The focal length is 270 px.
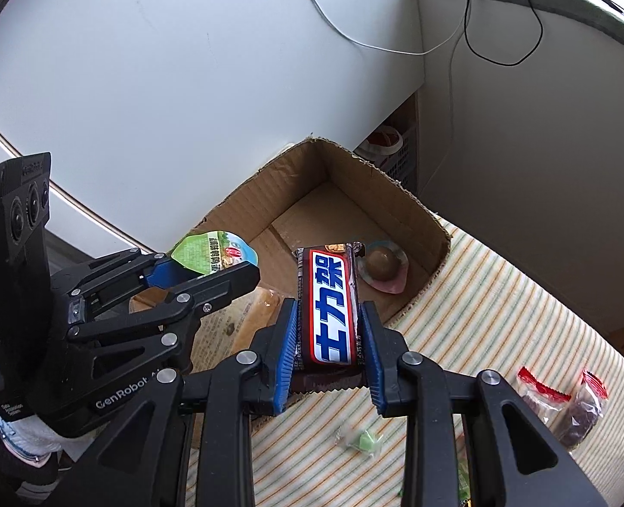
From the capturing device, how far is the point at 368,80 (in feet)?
1.207

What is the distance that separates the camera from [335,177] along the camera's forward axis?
25.7cm

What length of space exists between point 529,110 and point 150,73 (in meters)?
0.588

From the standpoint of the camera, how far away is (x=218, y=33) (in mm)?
185

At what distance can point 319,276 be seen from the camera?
0.385 ft

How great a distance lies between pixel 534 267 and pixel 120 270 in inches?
38.32

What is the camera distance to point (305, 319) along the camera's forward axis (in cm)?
10.6

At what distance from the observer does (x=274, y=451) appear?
0.602ft

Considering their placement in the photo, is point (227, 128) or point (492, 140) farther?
point (492, 140)

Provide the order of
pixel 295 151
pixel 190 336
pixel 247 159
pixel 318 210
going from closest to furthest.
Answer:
pixel 190 336, pixel 295 151, pixel 318 210, pixel 247 159

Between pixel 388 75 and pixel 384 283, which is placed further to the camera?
pixel 388 75

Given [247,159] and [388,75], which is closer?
[247,159]

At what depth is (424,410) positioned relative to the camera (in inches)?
2.14

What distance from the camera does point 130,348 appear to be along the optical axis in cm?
8.2

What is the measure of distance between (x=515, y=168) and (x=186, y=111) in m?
0.644

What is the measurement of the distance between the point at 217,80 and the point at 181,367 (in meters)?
0.266

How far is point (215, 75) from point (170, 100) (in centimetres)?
5.5

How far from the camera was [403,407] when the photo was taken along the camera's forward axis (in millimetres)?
64

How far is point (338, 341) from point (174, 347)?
0.210 feet

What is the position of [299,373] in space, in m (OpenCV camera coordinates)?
(-0.006, 0.050, 0.102)

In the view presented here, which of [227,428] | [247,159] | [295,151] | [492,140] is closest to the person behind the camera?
[227,428]

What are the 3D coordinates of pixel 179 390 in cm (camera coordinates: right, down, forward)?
(-4.0, 4.1, 6.4)

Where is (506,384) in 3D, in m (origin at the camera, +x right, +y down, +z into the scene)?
(0.058, 0.041, 0.057)
